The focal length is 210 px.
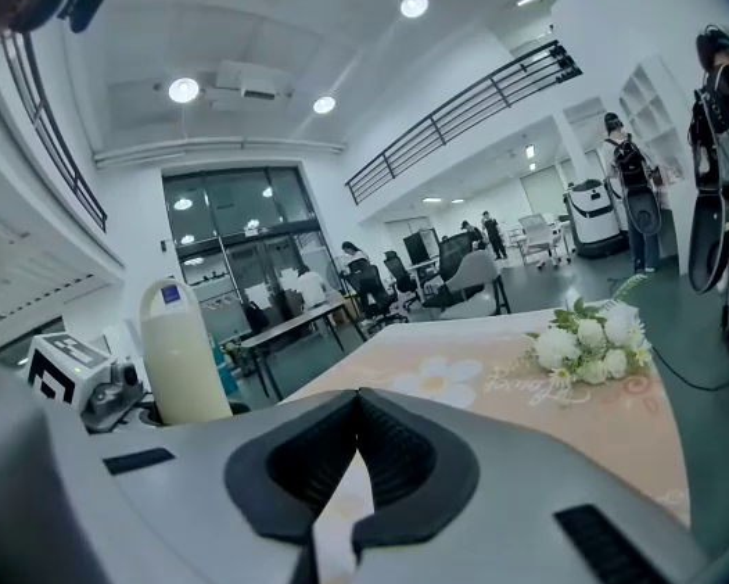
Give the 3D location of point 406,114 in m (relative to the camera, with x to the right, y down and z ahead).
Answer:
(1.029, -4.202, 4.011)

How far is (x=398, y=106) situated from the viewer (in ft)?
13.324

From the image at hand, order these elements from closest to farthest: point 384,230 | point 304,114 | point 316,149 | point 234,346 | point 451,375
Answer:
point 451,375 < point 234,346 < point 304,114 < point 316,149 < point 384,230

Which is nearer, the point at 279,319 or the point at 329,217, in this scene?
the point at 279,319

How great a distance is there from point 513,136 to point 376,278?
375.5 centimetres

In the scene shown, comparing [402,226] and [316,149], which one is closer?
[316,149]

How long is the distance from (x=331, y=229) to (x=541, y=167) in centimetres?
617.2

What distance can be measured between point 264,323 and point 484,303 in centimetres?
394.0

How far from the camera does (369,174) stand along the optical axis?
5.373 m

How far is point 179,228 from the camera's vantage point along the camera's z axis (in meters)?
3.299

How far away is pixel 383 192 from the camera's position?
523.0 centimetres

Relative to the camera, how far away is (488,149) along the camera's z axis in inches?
128.32

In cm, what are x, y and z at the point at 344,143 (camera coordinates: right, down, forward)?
(-60.7, -460.7, 564.7)

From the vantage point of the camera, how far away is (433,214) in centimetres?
671.9

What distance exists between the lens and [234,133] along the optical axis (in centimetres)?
367.8

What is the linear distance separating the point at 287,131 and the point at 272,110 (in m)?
0.812

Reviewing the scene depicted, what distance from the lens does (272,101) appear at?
337.0 cm

